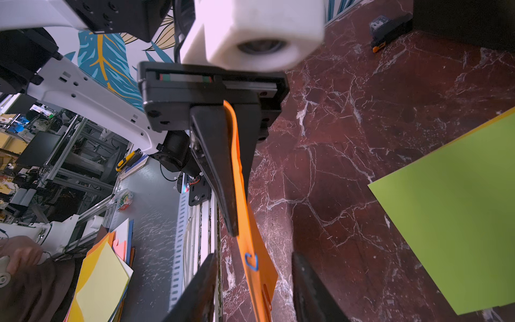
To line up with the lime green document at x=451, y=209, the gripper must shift right.
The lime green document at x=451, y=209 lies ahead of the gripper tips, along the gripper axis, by 0.109 m.
